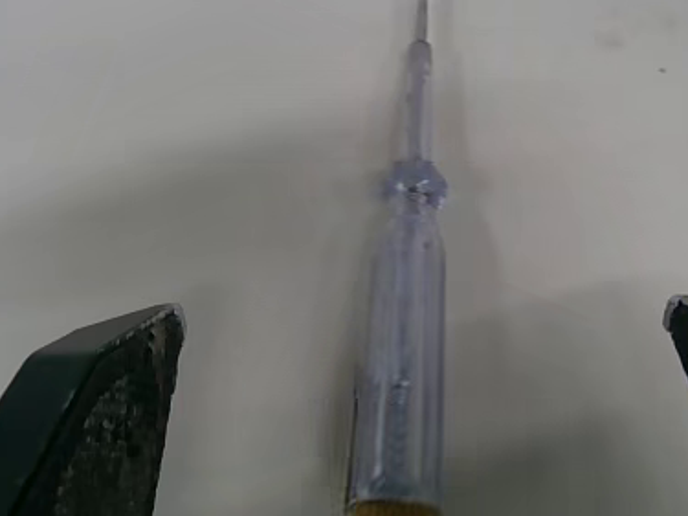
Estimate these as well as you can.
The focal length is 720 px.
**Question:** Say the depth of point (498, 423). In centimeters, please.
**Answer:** About 11.5 cm from the camera.

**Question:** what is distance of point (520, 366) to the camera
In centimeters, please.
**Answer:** Roughly 12.0 cm from the viewpoint.

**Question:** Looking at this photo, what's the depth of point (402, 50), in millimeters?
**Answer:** Close to 164 mm.

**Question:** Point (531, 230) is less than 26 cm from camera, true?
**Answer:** Yes

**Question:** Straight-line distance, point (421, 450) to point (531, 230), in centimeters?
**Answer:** Close to 4.8 cm.

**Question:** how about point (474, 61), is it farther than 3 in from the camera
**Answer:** Yes

